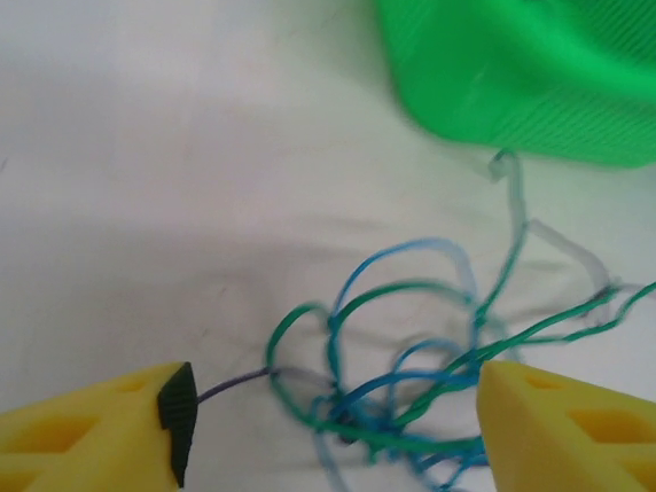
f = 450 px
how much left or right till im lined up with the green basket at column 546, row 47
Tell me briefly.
Maybe 7.6 cm right.
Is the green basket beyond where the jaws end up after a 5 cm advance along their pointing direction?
yep
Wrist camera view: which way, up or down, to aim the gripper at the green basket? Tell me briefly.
Looks like up.
